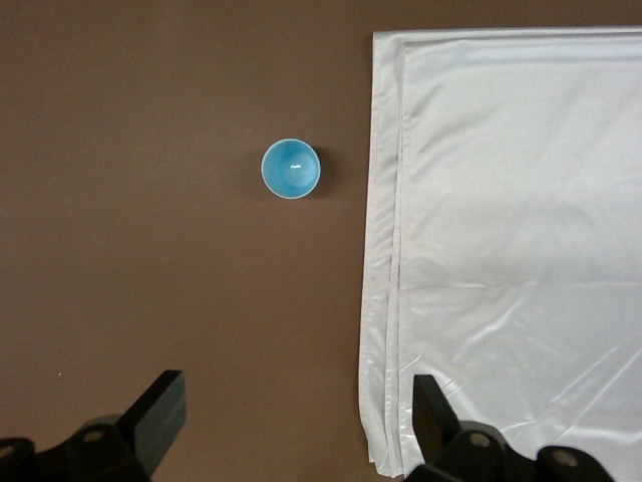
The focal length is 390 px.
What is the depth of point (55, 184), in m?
0.599
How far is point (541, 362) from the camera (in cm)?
60.3
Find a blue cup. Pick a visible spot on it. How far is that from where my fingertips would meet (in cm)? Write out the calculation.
Where the fingertips would meet: pixel (299, 392), depth: about 16.4 cm
Blue cup: pixel (291, 166), depth: about 56.1 cm
Forward = object depth - fingertip depth = 56.1 - 16.4 = 39.7 cm
Right of the fingertips: about -3.7 cm
Down from the fingertips: about -17.6 cm
Distance = sqrt(forward^2 + right^2 + down^2) = sqrt(39.7^2 + (-3.7)^2 + (-17.6)^2) = 43.6 cm
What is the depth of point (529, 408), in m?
0.616
